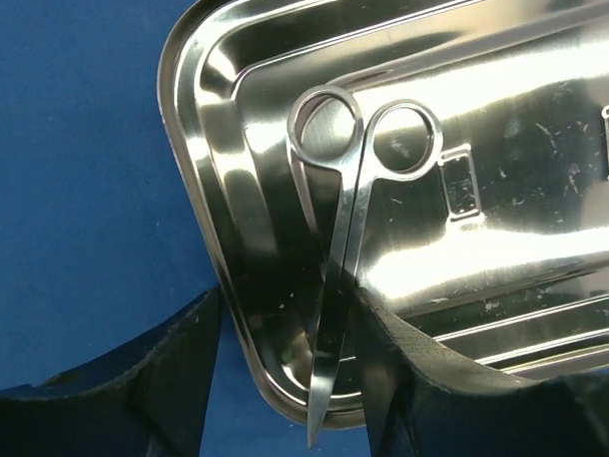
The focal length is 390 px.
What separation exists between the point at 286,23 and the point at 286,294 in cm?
9.6

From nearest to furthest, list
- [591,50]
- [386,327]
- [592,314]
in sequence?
[386,327]
[591,50]
[592,314]

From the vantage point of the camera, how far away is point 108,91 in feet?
0.446

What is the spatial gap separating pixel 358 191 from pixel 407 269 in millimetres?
35

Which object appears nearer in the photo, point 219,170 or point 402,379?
point 402,379

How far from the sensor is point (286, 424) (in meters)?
0.164

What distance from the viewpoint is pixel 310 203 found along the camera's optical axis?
0.469ft

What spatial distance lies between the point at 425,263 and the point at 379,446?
69mm

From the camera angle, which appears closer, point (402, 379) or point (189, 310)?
point (402, 379)

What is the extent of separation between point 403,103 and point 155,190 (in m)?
0.094

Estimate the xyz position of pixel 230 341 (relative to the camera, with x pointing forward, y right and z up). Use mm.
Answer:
(156, -29, -45)

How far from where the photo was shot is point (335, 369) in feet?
0.505

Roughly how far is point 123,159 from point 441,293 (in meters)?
0.128

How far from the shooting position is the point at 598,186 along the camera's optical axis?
139mm

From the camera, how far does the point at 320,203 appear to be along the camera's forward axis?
0.468 feet

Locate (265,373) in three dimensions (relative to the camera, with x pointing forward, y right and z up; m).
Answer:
(0.156, -0.015, -0.058)

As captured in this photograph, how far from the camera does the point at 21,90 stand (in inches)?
5.40

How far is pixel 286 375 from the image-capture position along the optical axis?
0.513ft

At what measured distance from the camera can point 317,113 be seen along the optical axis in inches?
5.34

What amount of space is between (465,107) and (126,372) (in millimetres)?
128

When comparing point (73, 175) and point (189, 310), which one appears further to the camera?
point (73, 175)

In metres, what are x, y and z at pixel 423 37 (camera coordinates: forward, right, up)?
(0.130, 0.040, 0.064)

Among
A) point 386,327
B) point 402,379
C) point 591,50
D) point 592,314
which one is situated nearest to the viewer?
point 402,379
